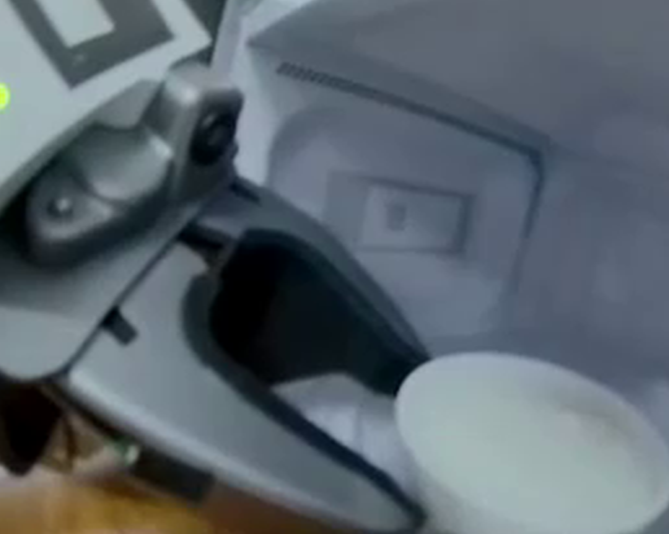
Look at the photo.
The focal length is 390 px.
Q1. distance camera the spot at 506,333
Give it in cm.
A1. ~32.4 cm

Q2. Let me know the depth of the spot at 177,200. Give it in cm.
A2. ~12.3 cm

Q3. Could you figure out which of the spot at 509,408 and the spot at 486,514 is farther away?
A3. the spot at 509,408

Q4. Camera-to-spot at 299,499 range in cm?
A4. ~8.4 cm

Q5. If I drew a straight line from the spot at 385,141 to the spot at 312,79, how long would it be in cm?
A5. ~7.0 cm

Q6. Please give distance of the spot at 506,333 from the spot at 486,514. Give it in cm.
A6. ~26.7 cm

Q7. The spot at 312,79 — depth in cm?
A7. ~21.6 cm

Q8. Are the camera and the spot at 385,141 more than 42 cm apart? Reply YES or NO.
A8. NO

